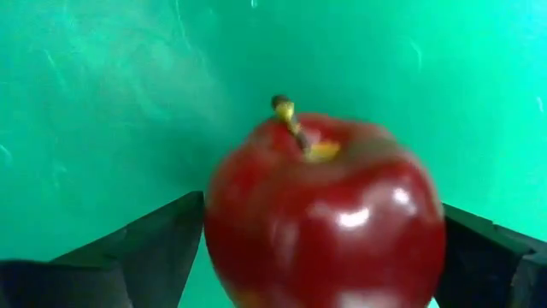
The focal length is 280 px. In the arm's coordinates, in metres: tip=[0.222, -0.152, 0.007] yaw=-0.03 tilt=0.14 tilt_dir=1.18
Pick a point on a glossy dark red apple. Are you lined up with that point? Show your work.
Glossy dark red apple: pixel (325, 213)
Where the gripper would land: (304, 201)
Offset right in the image ≈ -0.001 m
Offset up in the image ≈ 0.015 m (measured parallel to the ground, though from here the point appears below the landing spot)
Image right, in the arm's axes = (cos(yaw), sin(yaw)) = (cos(-0.03), sin(-0.03)) = (1.000, -0.030)
Image up, in the arm's axes = (-sin(yaw), cos(yaw)) = (0.030, 1.000)
Move = offset right * image right + offset up * image up = -0.001 * (1.000, -0.030) + 0.015 * (0.030, 1.000) = (-0.001, 0.015) m
Target = tip + move = (0.222, -0.152) + (-0.001, 0.015) = (0.221, -0.137) m
Length of the move = sqrt((-0.001)^2 + 0.015^2) = 0.015 m
Lined up (within 0.02 m)? 0.015 < 0.02, so yes
